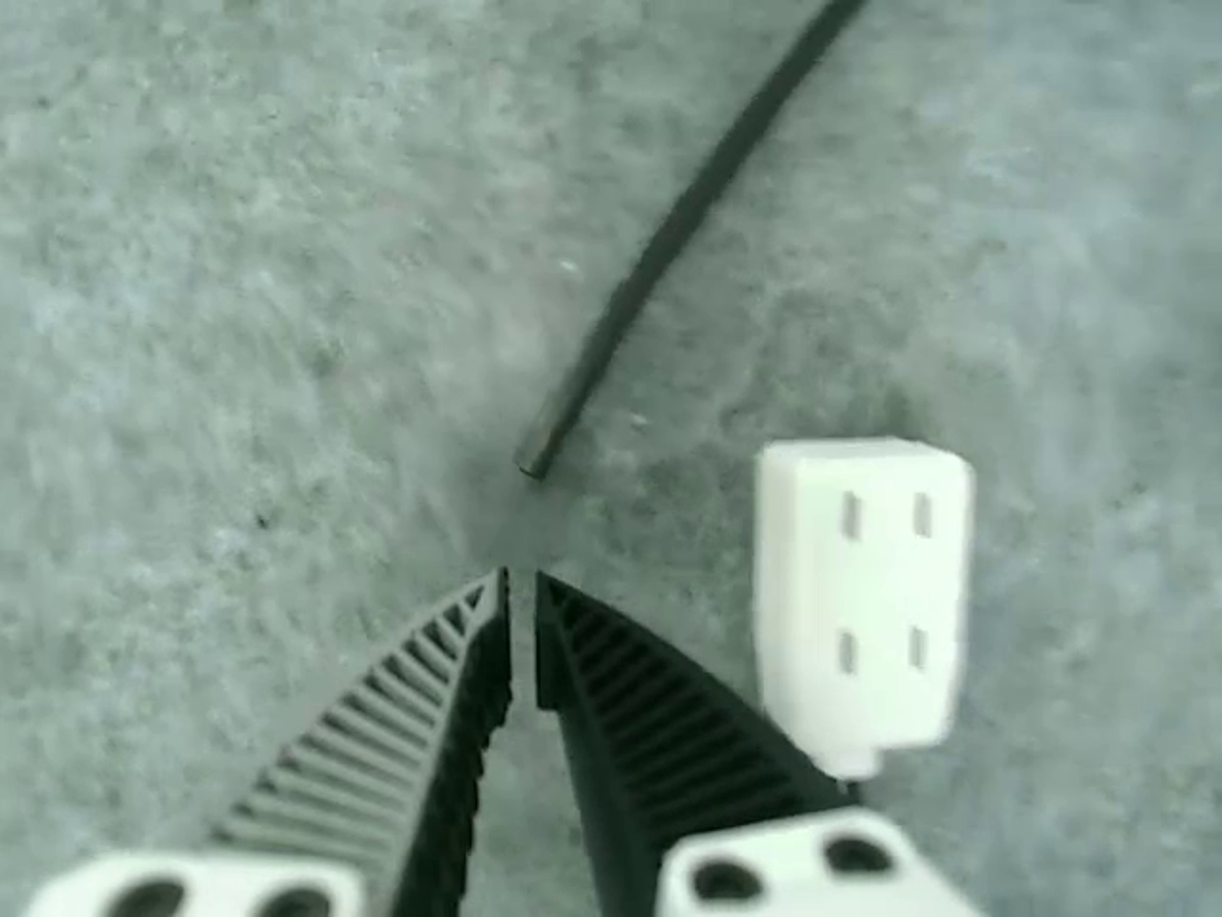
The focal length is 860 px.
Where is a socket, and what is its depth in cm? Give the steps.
Position in the image: (862, 593)
Edge pixels: (752, 605), (966, 612)
Apparent size = √((966 - 752)² + (612 - 605)²) = 214 px
Real size ≈ 3.4 cm
Depth = focal length · real size / apparent size = 860 · 3.4 / 214 = 13.7 cm
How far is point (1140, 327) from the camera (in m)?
0.168
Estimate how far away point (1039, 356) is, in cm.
16.5
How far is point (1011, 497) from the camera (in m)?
0.163
